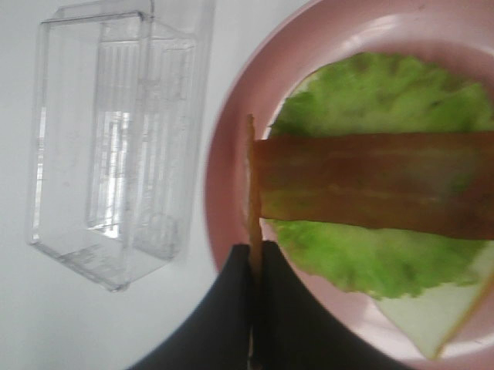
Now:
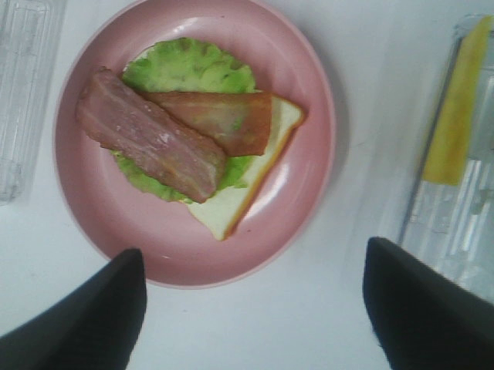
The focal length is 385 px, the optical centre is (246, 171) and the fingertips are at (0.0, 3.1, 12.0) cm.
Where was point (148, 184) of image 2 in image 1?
[316, 264]
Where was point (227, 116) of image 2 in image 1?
[442, 170]
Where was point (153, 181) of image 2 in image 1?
[323, 261]
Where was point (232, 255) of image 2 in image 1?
out of view
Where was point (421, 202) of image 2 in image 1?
out of view
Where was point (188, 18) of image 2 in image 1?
[366, 22]
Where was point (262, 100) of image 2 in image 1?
out of view
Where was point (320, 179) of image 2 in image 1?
out of view
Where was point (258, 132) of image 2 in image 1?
out of view
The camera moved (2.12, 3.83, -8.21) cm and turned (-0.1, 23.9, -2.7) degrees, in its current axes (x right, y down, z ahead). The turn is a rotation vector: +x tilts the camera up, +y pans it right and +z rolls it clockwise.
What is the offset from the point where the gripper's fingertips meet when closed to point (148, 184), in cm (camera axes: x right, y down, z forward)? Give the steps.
Same point in image 1: (316, 264)
Lens distortion: small
Without the rotation = (316, 264) rotated by (0.1, -23.9, 2.7) degrees = (148, 264)
Parallax in y = 264 − 184 = 80 px
Pixels from centre = 264 − 171 = 93 px
Depth = (focal length × move down − pixels from centre × move ahead) / parallax = (385 × 3.83 − 93 × (-8.21)) / 80 = (1474.55 − (-763.53)) / 80 = 2238.08 / 80 = 28.0 cm
Right of the camera = (x − centre x) × depth / focal length = (148 − 246) × 28.0 / 385 = -7.1 cm
Down from the camera = (y − centre y) × depth / focal length = (184 − 171) × 28.0 / 385 = 0.9 cm
From the fingertips = (right, down, depth) − fingertips = (-7.1, 0.9, 28.0) − (0.0, 3.1, 12.0) = (-7.1, -2.2, 16.0) cm
Between the fingers? no
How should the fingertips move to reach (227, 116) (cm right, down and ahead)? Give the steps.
Same point in image 1: (442, 170)
Lens distortion: small
Without the rotation = (442, 170) rotated by (0.1, -23.9, 2.7) degrees = (267, 174)
Parallax in y = 174 − 116 = 58 px
Pixels from centre = 174 − 171 = 3 px
Depth = (focal length × move down − pixels from centre × move ahead) / parallax = (385 × 3.83 − 3 × (-8.21)) / 58 = (1474.55 − (-24.63)) / 58 = 1499.18 / 58 = 25.8 cm
Right of the camera = (x − centre x) × depth / focal length = (227 − 246) × 25.8 / 385 = -1.3 cm
Down from the camera = (y − centre y) × depth / focal length = (116 − 171) × 25.8 / 385 = -3.7 cm
From the fingertips = (right, down, depth) − fingertips = (-1.3, -3.7, 25.8) − (0.0, 3.1, 12.0) = (-1.3, -6.8, 13.8) cm
Between the fingers? no
